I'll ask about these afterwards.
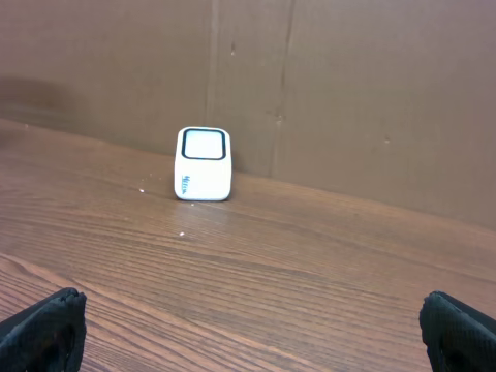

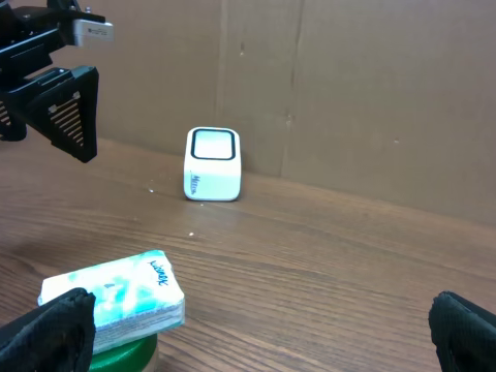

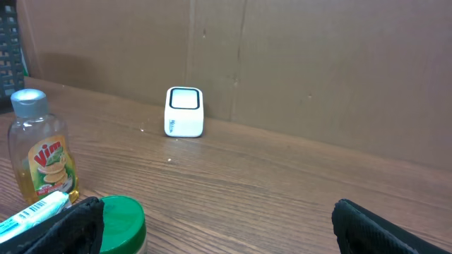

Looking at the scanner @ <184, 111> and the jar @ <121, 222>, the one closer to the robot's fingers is the jar.
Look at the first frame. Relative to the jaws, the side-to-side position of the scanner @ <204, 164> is 93 mm left.
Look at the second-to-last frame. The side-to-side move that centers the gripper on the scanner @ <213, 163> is 93 mm left.
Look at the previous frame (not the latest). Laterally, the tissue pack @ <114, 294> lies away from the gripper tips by 93 mm left.
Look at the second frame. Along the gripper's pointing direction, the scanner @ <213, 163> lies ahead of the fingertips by 422 mm.
